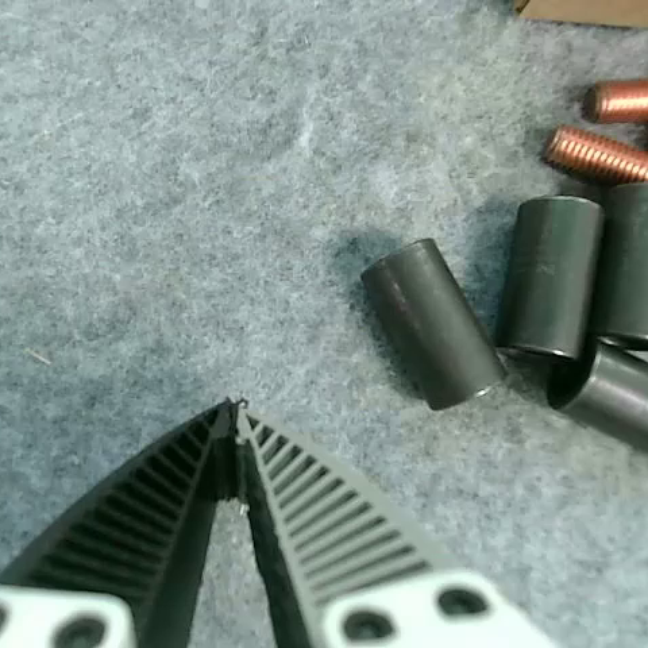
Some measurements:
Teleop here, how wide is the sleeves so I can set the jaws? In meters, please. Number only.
0.018

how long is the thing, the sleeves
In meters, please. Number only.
0.034

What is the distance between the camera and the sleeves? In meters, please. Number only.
0.125

